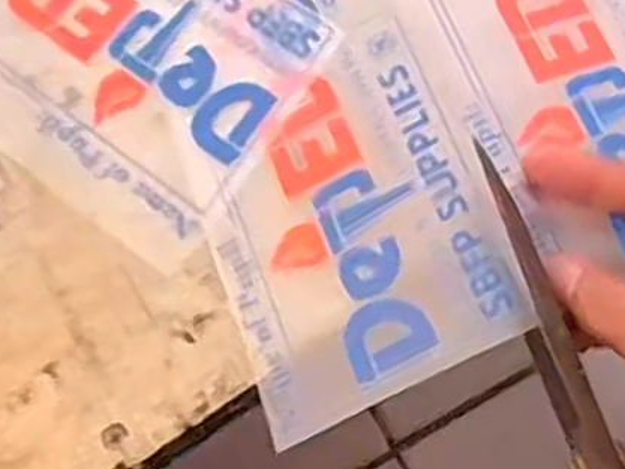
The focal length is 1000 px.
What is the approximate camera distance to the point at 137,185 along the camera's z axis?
1.305 feet

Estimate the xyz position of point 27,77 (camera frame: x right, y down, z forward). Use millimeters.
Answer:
(-108, -62, 420)

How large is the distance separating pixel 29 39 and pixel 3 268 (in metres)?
0.094

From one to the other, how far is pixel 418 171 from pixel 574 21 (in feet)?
0.278

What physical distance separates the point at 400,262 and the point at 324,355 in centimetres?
4.2

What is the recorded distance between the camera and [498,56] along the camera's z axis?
36.1 cm

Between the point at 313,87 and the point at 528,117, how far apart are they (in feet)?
0.272

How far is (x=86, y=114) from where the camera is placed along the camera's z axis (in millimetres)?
411

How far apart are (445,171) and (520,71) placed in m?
0.049

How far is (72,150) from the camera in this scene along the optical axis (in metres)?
0.407

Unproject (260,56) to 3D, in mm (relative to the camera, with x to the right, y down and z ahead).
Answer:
(-18, -69, 394)

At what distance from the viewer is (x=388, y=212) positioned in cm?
35.4

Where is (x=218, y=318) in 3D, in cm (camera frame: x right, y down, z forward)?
(-3.2, 3.0, 37.5)

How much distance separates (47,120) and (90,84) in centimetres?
2.1

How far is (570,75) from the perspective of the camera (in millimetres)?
355

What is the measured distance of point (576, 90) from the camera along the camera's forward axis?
0.352 metres

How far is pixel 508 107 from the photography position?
35.2 centimetres

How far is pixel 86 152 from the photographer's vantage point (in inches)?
15.97
